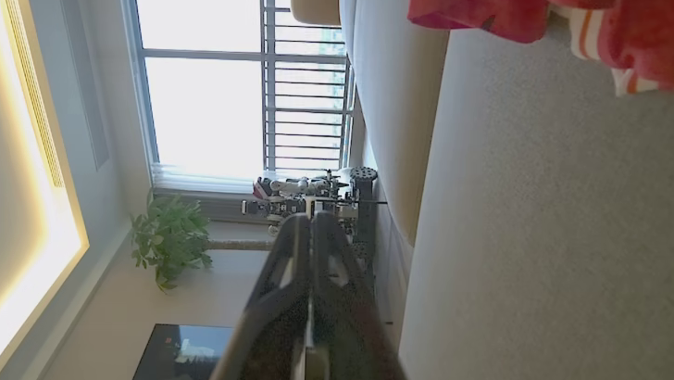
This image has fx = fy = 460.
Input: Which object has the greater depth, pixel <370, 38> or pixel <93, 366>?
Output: Pixel <93, 366>
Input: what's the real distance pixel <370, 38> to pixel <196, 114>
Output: 355 centimetres
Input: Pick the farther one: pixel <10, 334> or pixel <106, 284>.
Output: Pixel <106, 284>
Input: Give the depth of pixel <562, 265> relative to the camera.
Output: 21 centimetres
